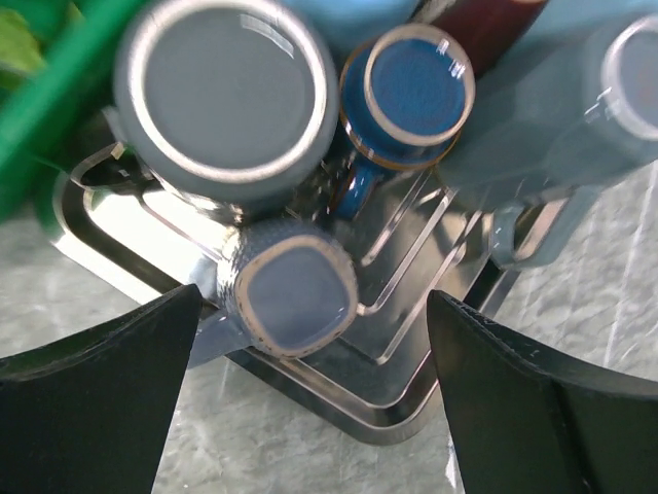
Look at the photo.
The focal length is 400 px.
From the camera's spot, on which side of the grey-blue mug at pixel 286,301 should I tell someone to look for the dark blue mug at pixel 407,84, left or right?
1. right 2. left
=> 1.
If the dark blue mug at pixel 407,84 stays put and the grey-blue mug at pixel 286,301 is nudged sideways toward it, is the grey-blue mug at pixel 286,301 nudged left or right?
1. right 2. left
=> 1.
